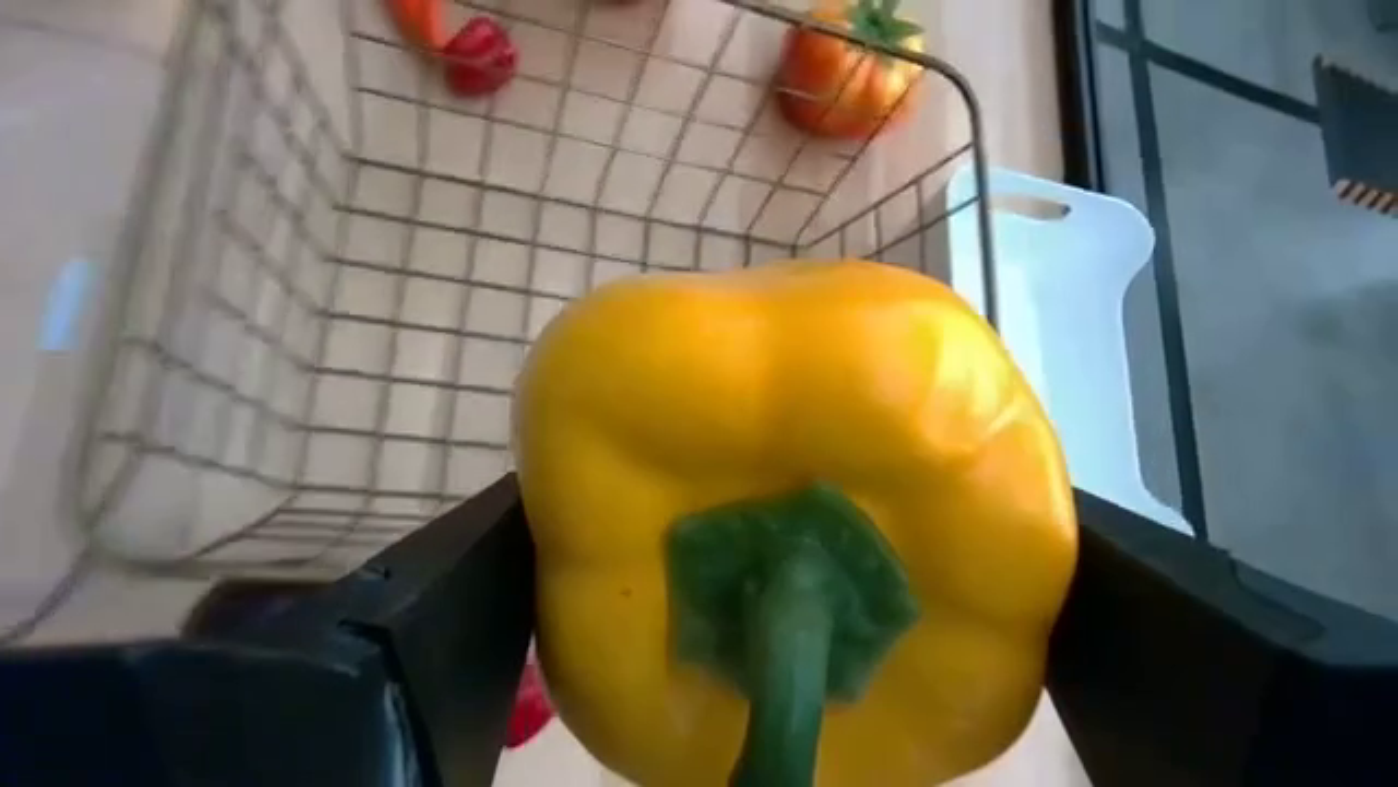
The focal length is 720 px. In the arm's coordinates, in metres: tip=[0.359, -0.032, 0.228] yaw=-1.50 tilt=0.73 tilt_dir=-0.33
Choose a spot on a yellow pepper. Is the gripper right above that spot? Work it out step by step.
Yellow pepper: pixel (794, 477)
Going straight down, the gripper lands at: (769, 517)
Gap right in the image ≈ -0.010 m, after correcting for the viewing angle (in raw pixels, the point is right of the landing spot)
Gap up in the image ≈ 0.001 m
Image right, in the arm's axes = (cos(yaw), sin(yaw)) = (cos(-1.50), sin(-1.50)) = (0.071, -0.997)
Image up, in the arm's axes = (-sin(yaw), cos(yaw)) = (0.997, 0.071)
Move = gap right × image right + gap up × image up = -0.010 × (0.071, -0.997) + 0.001 × (0.997, 0.071) = (0.000, 0.010) m
Goal = tip + move = (0.359, -0.032) + (0.000, 0.010) = (0.359, -0.022) m
Distance to move = √(0.000² + 0.010²) = 0.010 m
Lined up (within 0.02 m)? 0.010 < 0.02, so yes
